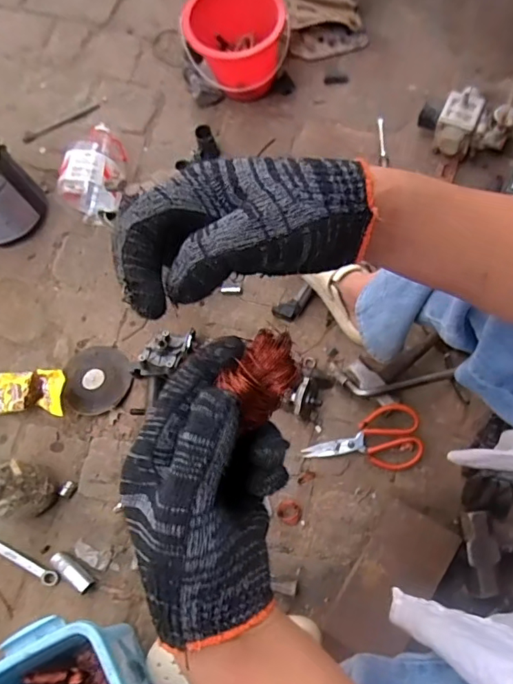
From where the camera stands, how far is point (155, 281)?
0.259m

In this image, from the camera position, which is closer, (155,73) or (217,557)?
(217,557)

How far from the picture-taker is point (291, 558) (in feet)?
2.432

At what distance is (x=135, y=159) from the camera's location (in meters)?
1.036

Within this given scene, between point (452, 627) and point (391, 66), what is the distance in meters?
1.050

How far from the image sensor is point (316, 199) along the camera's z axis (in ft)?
0.810

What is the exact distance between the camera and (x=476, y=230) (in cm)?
28.9

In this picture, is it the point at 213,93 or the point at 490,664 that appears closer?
the point at 490,664

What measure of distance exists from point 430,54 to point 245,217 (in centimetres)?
102.7

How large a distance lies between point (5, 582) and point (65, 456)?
0.214 meters

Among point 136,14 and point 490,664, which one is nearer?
point 490,664

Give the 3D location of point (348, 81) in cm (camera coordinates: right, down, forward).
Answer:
(19.8, -50.1, 102.6)

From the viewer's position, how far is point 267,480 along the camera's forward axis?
0.811 ft

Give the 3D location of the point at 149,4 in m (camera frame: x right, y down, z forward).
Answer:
(-0.194, -0.664, 1.148)

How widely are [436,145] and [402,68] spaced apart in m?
0.203

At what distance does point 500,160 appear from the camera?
37.15 inches

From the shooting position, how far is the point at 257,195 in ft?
0.812

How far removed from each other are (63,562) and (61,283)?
0.491 metres

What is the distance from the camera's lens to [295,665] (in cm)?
22.9

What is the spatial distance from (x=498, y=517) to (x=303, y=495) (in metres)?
0.327

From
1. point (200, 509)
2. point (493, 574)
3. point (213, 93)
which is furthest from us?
point (213, 93)

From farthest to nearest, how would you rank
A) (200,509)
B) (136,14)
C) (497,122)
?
(136,14) > (497,122) > (200,509)

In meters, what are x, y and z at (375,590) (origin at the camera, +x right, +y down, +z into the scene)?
(0.177, 0.367, 0.637)
